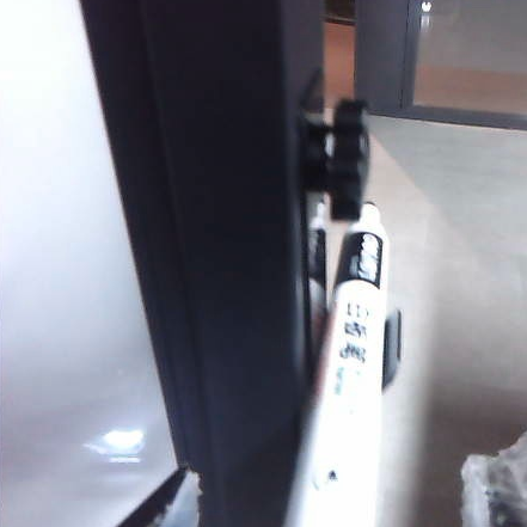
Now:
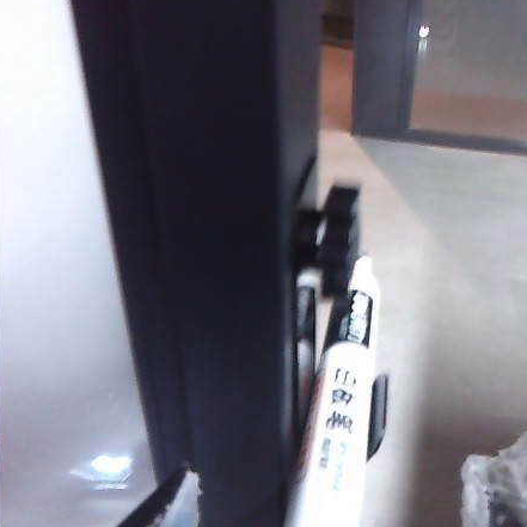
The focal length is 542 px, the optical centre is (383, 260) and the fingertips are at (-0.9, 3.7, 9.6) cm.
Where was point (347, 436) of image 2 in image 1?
[361, 366]
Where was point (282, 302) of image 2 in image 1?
[291, 224]
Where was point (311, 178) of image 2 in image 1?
[316, 90]
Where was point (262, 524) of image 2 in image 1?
[276, 456]
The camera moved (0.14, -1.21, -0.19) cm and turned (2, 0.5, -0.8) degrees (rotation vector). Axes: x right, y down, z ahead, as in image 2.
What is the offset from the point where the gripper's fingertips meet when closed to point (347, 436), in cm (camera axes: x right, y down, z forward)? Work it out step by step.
In image 1: (361, 366)
Lens distortion: small
Corrected for the turn = (361, 366) rotated by (-2, -0.5, 0.8) degrees = (354, 385)
Disparity in y = 385 − 436 = -51 px
Pixels from centre = 385 − 260 = 125 px
Depth = (focal length × move down − pixels from centre × move ahead) ÷ disparity = (542 × (-1.21) − 125 × (-0.19)) ÷ (-51) = (-655.82 − (-23.75)) ÷ (-51) = -632.07 ÷ (-51) = 12.4 cm
Right of the camera = (x − centre x) × depth ÷ focal length = (347 − 383) × 12.4 ÷ 542 = -0.8 cm
Down from the camera = (y − centre y) × depth ÷ focal length = (436 − 260) × 12.4 ÷ 542 = 4.0 cm
Offset = (right, down, depth) − fingertips = (-0.8, 4.0, 12.4) − (-0.9, 3.7, 9.6) = (0.1, 0.3, 2.8) cm
Between the fingers? no
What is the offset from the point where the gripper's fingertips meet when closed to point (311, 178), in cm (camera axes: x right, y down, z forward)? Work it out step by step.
In image 1: (316, 90)
Lens distortion: small
Corrected for the turn = (316, 90) rotated by (-2, -0.5, 0.8) degrees = (314, 109)
Disparity in y = 109 − 178 = -69 px
Pixels from centre = 109 − 260 = -151 px
Depth = (focal length × move down − pixels from centre × move ahead) ÷ disparity = (542 × (-1.21) − (-151) × (-0.19)) ÷ (-69) = (-655.82 − 28.69) ÷ (-69) = -684.51 ÷ (-69) = 9.9 cm
Right of the camera = (x − centre x) × depth ÷ focal length = (311 − 383) × 9.9 ÷ 542 = -1.3 cm
Down from the camera = (y − centre y) × depth ÷ focal length = (178 − 260) × 9.9 ÷ 542 = -1.5 cm
Offset = (right, down, depth) − fingertips = (-1.3, -1.5, 9.9) − (-0.9, 3.7, 9.6) = (-0.4, -5.2, 0.3) cm
Between the fingers? no
